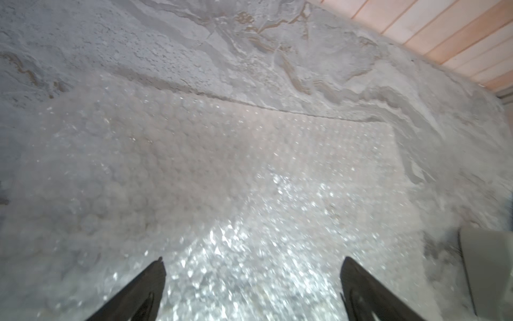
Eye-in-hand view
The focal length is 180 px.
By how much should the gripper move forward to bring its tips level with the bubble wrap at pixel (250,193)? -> 8.1 centimeters
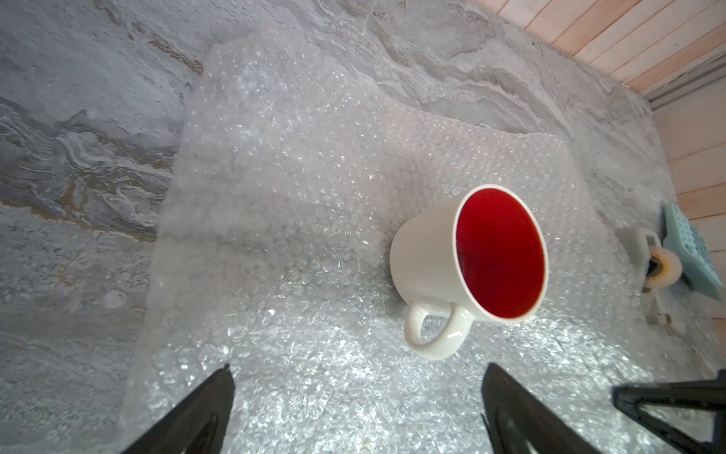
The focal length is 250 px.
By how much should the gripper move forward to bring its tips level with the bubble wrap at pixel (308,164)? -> 15.0 centimeters
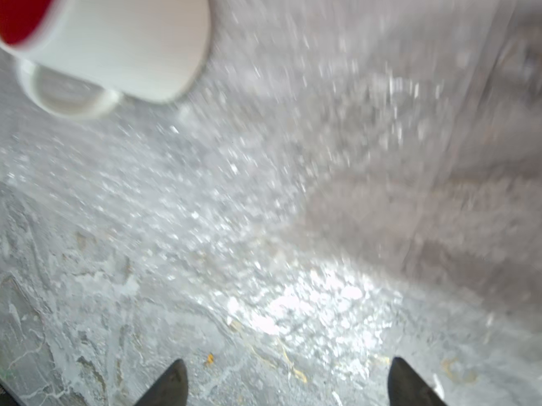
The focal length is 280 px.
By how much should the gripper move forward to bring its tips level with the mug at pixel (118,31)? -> 9.4 centimeters
